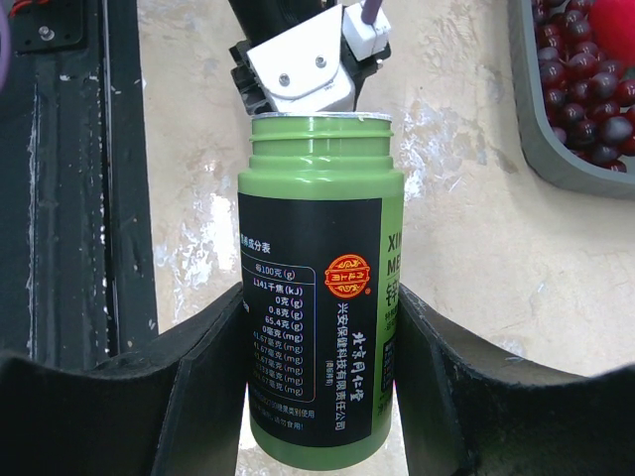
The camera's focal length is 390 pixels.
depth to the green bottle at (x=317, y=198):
3.7 inches.
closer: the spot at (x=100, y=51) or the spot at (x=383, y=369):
The spot at (x=383, y=369).
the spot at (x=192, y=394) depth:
3.0 inches.
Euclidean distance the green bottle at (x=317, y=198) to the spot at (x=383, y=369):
2.2 inches.
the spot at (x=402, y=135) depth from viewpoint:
14.5 inches.
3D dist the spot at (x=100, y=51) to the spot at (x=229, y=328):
16.8 inches.
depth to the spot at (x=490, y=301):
12.8 inches.
